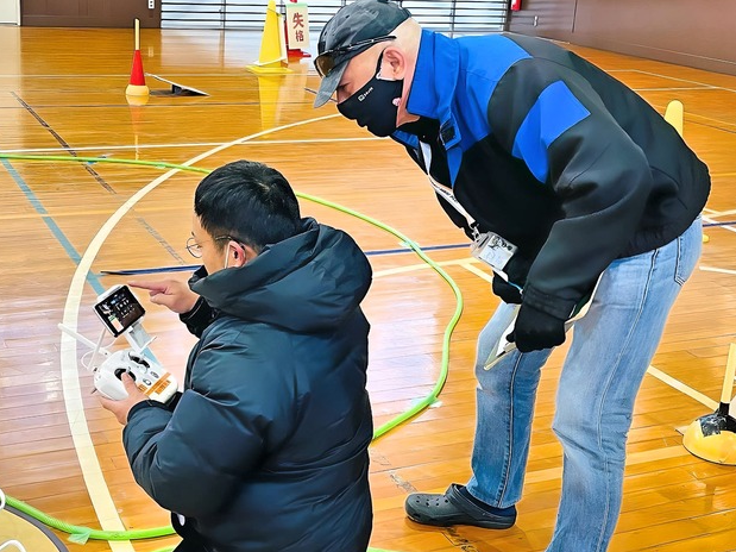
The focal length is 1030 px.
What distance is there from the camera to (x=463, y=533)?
3.09 meters

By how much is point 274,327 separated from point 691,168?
3.48ft

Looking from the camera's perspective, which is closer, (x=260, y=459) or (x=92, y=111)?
(x=260, y=459)

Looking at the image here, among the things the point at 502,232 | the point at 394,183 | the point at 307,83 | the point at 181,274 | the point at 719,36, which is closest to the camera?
the point at 502,232

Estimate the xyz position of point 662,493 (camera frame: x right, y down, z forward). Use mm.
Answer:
(957, 706, 3431)

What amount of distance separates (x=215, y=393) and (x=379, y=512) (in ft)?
4.24

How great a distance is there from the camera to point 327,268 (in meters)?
2.03

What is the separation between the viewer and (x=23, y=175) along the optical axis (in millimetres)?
6647

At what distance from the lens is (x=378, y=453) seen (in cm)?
351

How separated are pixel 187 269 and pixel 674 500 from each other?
8.67ft

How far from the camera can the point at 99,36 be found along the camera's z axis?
14.6 m

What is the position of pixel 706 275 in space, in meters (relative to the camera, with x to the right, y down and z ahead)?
(1.82, 0.00, 5.68)

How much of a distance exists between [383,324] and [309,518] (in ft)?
8.27

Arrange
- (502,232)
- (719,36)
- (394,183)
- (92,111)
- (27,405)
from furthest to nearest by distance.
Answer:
(719,36), (92,111), (394,183), (27,405), (502,232)

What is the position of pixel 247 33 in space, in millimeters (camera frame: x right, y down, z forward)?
(-1930, -3878, 16353)

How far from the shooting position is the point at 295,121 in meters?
9.17

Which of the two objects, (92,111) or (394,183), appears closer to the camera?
(394,183)

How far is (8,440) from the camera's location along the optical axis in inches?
133

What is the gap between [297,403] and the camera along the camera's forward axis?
2025mm

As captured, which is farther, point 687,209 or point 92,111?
point 92,111

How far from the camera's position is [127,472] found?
3240 mm

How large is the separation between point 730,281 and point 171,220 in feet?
10.1

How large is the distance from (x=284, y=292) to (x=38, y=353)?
2.40m
